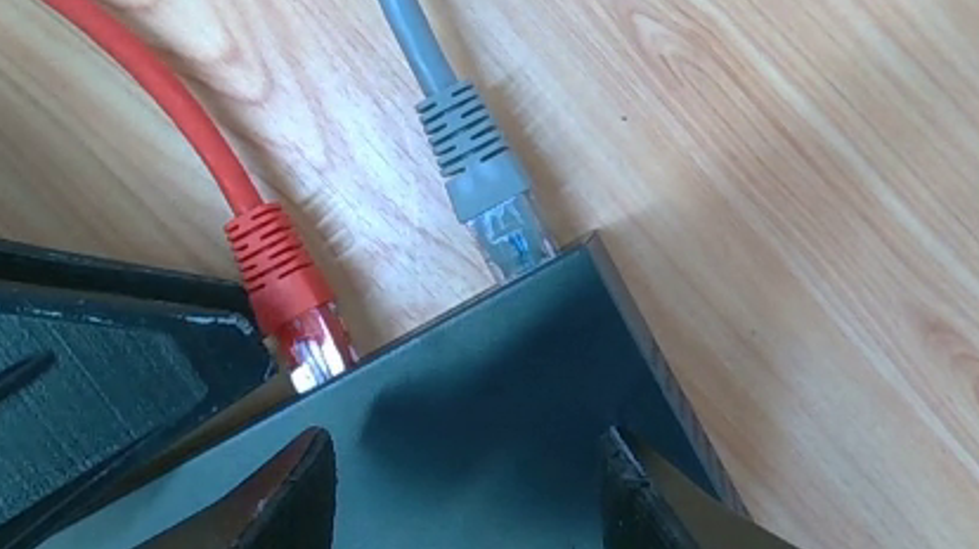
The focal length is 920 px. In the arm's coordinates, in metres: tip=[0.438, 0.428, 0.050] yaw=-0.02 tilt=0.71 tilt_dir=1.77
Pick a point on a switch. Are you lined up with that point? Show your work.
Switch: at (462, 469)
Going straight down, the gripper lands at: (474, 436)
Offset right in the image ≈ -0.002 m
Offset up in the image ≈ -0.006 m
Image right, in the arm's axes = (cos(yaw), sin(yaw)) = (cos(-0.02), sin(-0.02)) = (1.000, -0.020)
Image up, in the arm's axes = (-sin(yaw), cos(yaw)) = (0.020, 1.000)
Move = offset right · image right + offset up · image up = -0.002 · (1.000, -0.020) + (-0.006) · (0.020, 1.000) = (-0.002, -0.006) m
Goal = tip + move = (0.438, 0.428) + (-0.002, -0.006) = (0.436, 0.422) m
Distance to move = √((-0.002)² + (-0.006)²) = 0.006 m
Lined up (within 0.02 m)? 0.006 < 0.02, so yes
